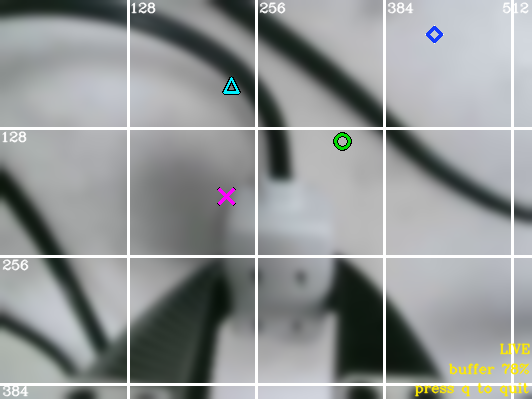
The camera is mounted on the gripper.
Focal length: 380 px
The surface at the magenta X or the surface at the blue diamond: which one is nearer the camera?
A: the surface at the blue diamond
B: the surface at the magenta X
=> A: the surface at the blue diamond
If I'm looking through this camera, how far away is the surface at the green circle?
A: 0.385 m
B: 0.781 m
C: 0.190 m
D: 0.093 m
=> D: 0.093 m
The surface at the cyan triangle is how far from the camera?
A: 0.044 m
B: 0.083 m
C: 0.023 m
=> B: 0.083 m
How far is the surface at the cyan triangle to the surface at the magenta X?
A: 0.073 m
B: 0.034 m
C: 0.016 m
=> B: 0.034 m
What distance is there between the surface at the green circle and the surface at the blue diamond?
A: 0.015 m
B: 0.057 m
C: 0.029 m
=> C: 0.029 m
